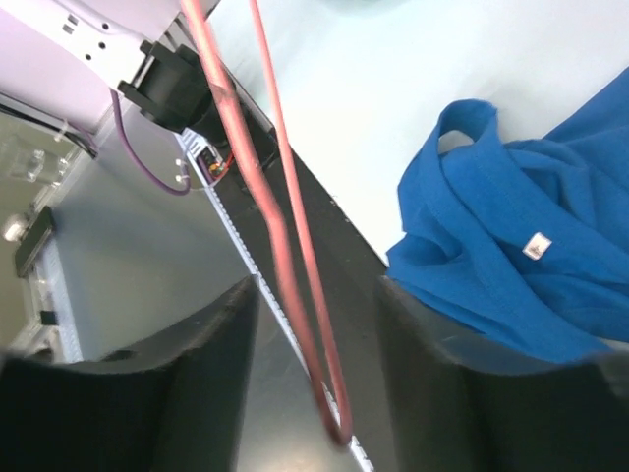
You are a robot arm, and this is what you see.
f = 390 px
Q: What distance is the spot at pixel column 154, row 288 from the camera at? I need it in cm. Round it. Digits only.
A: 54
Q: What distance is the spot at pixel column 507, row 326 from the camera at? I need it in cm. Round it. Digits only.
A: 27
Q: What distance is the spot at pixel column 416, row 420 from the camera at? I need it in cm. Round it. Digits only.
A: 9
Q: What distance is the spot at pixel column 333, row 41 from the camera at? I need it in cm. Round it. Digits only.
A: 47
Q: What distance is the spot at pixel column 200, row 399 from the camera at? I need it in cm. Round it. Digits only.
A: 8
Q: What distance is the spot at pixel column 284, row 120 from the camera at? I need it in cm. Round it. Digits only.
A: 48
